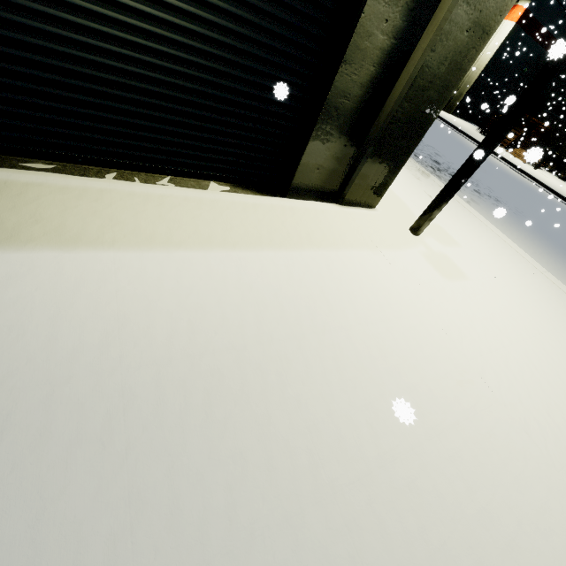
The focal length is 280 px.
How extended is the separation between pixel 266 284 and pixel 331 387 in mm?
1276

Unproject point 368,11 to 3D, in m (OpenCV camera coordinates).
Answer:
(0.98, -3.11, 3.24)

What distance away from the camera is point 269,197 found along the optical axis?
14.8 feet

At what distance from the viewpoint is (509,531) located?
7.50ft

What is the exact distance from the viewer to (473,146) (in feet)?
67.3

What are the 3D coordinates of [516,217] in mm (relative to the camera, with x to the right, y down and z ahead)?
(8898, -2506, 10766)

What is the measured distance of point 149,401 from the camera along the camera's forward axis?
1996 mm

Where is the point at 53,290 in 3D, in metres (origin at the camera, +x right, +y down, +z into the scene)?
(-1.85, 0.06, 2.28)

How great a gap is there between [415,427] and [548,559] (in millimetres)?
1278

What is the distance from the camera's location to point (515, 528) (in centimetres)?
232

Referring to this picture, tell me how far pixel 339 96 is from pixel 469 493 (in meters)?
4.64

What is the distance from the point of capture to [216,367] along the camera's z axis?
2330mm

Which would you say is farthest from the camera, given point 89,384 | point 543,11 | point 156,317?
point 543,11

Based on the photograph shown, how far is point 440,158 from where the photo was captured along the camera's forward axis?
1310cm

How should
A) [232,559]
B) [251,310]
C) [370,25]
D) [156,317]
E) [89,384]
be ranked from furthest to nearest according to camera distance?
[370,25] > [251,310] > [156,317] > [89,384] > [232,559]

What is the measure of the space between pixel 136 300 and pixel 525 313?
614 cm

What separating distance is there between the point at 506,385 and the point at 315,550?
10.2ft

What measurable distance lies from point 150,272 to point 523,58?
135 ft

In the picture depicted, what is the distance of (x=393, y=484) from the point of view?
222 cm

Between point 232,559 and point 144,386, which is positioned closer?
point 232,559

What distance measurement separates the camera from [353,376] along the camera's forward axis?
2.76 meters

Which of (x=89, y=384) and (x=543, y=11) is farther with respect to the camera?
(x=543, y=11)

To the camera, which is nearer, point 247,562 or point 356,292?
point 247,562
